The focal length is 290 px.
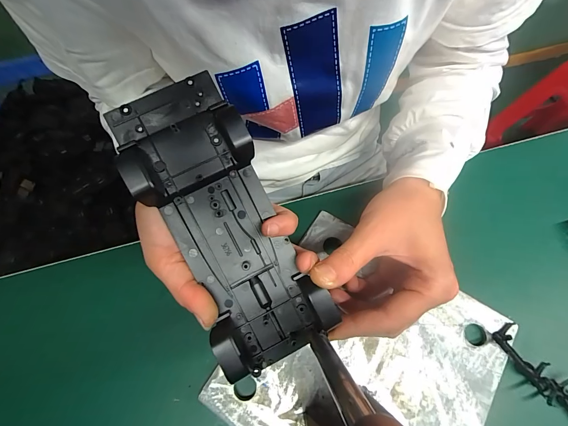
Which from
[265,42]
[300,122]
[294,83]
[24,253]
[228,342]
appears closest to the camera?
[228,342]

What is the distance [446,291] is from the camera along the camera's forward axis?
0.620ft

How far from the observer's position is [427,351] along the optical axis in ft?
0.800

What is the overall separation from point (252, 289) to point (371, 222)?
9.4 cm

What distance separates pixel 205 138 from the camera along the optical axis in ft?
0.625

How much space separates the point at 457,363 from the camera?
240 mm

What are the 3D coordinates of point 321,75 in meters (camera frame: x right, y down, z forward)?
(0.033, -0.121, 0.257)

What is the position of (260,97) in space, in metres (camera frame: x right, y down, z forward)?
(-0.021, -0.104, 0.260)

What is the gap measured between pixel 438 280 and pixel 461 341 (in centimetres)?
9.9

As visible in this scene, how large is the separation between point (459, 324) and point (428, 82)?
24.9cm

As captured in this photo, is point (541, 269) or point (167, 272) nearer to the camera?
point (167, 272)

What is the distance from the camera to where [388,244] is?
0.201 m

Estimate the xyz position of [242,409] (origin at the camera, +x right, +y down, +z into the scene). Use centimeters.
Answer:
(-3.3, 15.6, 23.0)

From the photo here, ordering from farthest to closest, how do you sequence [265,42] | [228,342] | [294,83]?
[294,83] → [265,42] → [228,342]

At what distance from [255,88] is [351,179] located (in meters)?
0.260

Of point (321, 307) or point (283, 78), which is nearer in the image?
point (321, 307)

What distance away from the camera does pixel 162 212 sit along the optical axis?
0.191 m

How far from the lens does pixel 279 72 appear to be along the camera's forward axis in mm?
249

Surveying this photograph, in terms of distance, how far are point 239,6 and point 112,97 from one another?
0.158 m

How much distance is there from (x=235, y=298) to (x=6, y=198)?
3.165ft

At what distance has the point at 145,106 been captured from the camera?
7.28 inches

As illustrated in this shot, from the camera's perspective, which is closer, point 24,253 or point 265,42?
point 265,42

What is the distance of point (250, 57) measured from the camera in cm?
23.3
